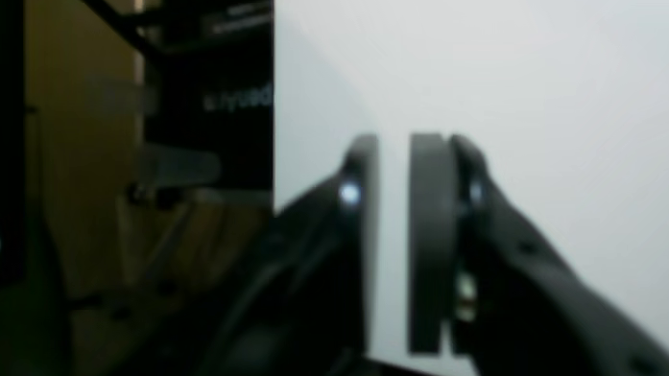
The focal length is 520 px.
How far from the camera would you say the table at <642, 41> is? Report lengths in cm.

The depth of the table at <642, 41> is 18.8 cm.

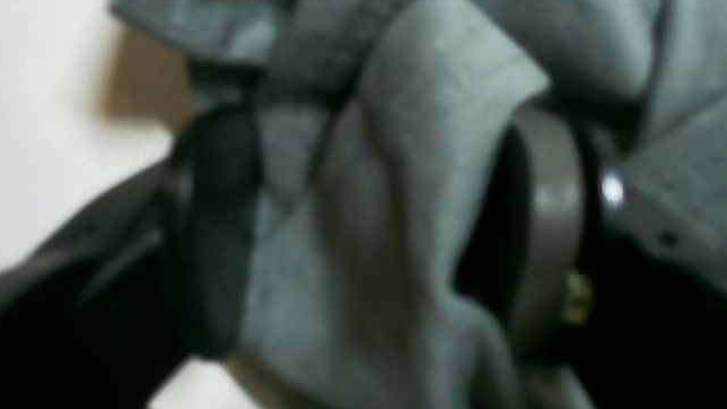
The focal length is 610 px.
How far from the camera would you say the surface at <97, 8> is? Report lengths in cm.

The depth of the surface at <97, 8> is 11.6 cm.

